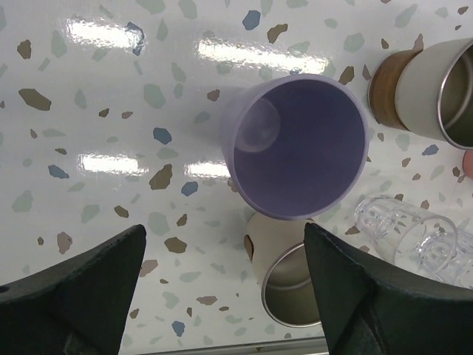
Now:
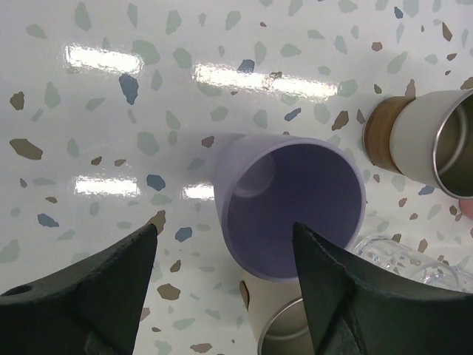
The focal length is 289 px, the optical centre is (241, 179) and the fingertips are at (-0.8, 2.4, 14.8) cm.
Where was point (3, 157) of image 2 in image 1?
[14, 106]
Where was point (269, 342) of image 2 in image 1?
[272, 291]
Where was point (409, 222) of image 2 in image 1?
[411, 183]
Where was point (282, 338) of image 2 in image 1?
[285, 288]
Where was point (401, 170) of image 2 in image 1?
[406, 125]
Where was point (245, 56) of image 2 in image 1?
[251, 6]
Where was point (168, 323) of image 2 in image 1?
[175, 275]
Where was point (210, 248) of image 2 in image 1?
[215, 203]
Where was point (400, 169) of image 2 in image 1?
[404, 124]
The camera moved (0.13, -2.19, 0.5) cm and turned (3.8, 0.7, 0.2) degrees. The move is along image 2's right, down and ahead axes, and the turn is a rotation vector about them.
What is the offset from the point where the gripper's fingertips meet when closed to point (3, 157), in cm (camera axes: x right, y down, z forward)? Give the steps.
In image 1: (14, 106)
Lens distortion: small
With the camera's turn undone = (14, 106) rotated by (-3.8, -0.7, -0.2) degrees = (11, 126)
Disparity in y = 126 - 157 = -31 px
Pixels from centre = 126 - 179 = -53 px
Depth = (focal length * move down - pixels from centre * move ahead) / disparity = (289 * (-2.19) - (-53) * 0.5) / (-31) = (-632.91 - (-26.5)) / (-31) = -606.41 / (-31) = 19.6 cm
Right of the camera ~ -16.4 cm
Down from the camera ~ -1.6 cm
From the fingertips = (right, down, depth) - fingertips = (-16.4, -1.6, 19.6) - (-0.8, 2.4, 14.8) = (-15.6, -4.0, 4.8) cm
Between the fingers? no
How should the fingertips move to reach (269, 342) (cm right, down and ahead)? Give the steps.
In image 1: (272, 291)
Lens distortion: small
With the camera's turn undone = (272, 291) rotated by (-3.8, -0.7, -0.2) degrees = (270, 313)
Disparity in y = 313 - 342 = -29 px
Pixels from centre = 313 - 179 = 134 px
Depth = (focal length * move down - pixels from centre * move ahead) / disparity = (289 * (-2.19) - 134 * 0.5) / (-29) = (-632.91 - 67) / (-29) = -699.91 / (-29) = 24.1 cm
Right of the camera = (x - centre x) * depth / focal length = (269 - 241) * 24.1 / 289 = 2.3 cm
Down from the camera = (y - centre y) * depth / focal length = (342 - 179) * 24.1 / 289 = 13.6 cm
From the fingertips = (right, down, depth) - fingertips = (2.3, 13.6, 24.1) - (-0.8, 2.4, 14.8) = (3.1, 11.2, 9.3) cm
Between the fingers? no
